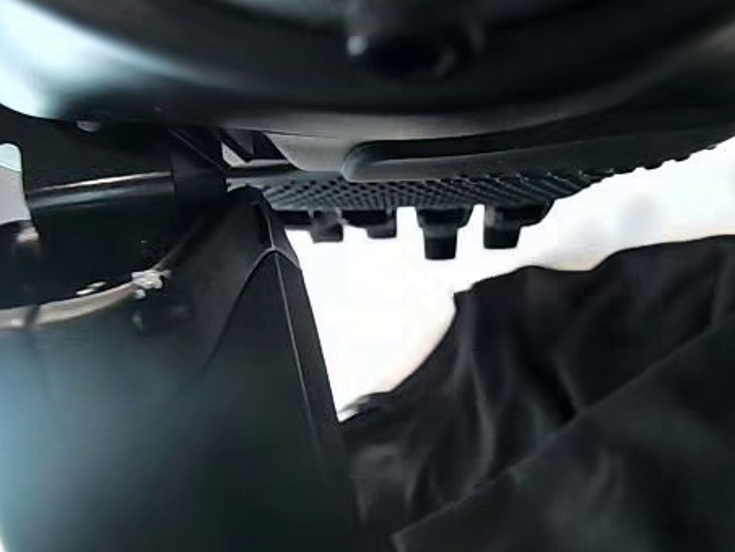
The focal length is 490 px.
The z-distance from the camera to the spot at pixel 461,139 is 6.8 cm.
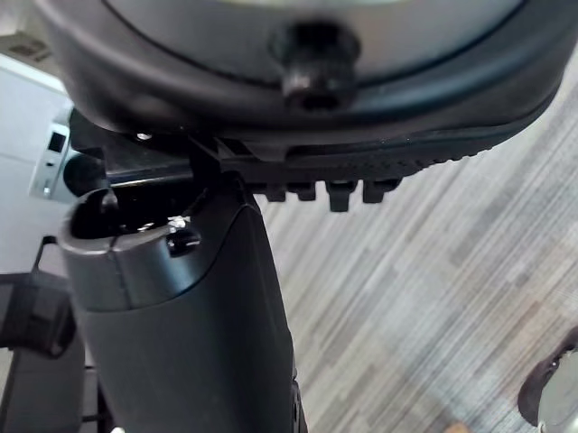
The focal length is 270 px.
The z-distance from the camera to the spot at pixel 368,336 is 65.0 cm.
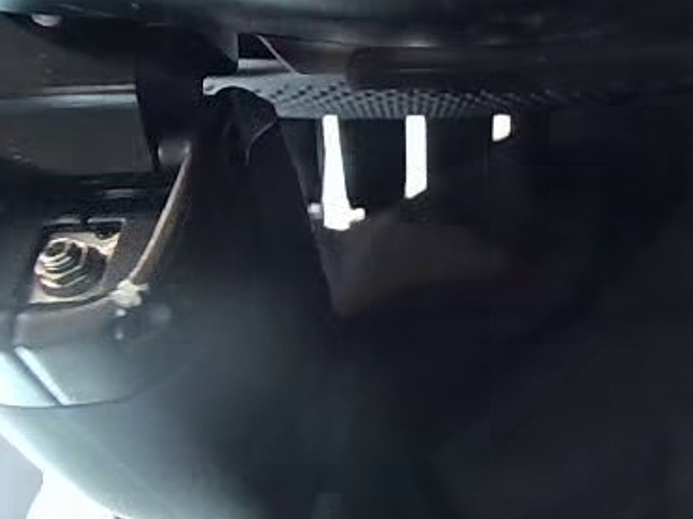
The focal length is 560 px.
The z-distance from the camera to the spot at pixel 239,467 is 7.2 cm.
